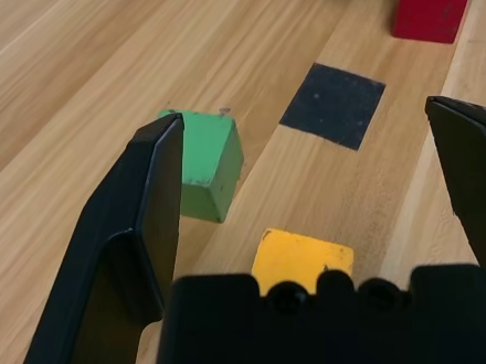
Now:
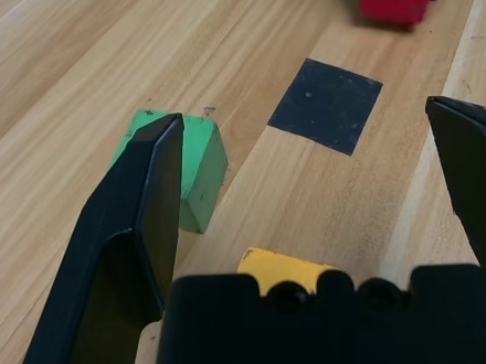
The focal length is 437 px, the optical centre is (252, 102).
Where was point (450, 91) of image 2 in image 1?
[449, 90]
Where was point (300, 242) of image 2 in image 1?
[313, 229]
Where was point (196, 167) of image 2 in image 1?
[217, 159]
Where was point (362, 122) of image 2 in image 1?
[368, 120]
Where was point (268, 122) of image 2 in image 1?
[280, 121]
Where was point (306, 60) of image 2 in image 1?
[314, 64]
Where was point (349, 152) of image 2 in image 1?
[356, 148]
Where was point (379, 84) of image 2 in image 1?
[382, 85]
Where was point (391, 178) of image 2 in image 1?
[395, 170]
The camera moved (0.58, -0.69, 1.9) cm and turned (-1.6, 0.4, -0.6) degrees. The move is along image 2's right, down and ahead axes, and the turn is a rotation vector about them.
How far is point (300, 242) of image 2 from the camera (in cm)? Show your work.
Match in image 1: (313, 229)
Lens distortion: small
Without the rotation = (313, 229) rotated by (1.6, -0.4, 0.6) degrees = (308, 216)
Shift in y = 216 - 242 = -26 px
Pixels from centre = 216 - 102 = 114 px
Depth = (focal length * move down - pixels from centre * move ahead) / shift = (437 * (-0.69) - 114 * 1.9) / (-26) = (-301.53 - 216.6) / (-26) = -518.13 / (-26) = 19.9 cm
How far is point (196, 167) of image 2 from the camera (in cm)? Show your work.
Match in image 1: (217, 159)
Lens distortion: small
Without the rotation = (217, 159) rotated by (1.6, -0.4, 0.6) degrees = (214, 146)
Shift in y = 146 - 167 = -21 px
Pixels from centre = 146 - 102 = 44 px
Depth = (focal length * move down - pixels from centre * move ahead) / shift = (437 * (-0.69) - 44 * 1.9) / (-21) = (-301.53 - 83.6) / (-21) = -385.13 / (-21) = 18.3 cm
